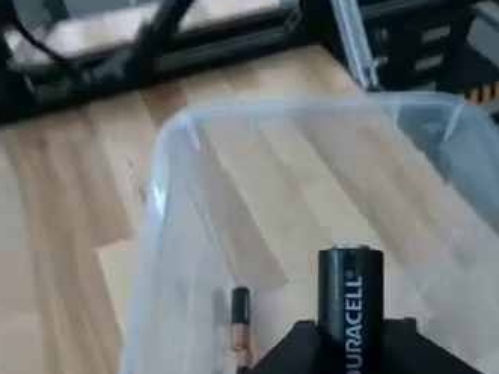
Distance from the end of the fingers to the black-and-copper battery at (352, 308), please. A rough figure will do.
My estimate: 0.02 metres.
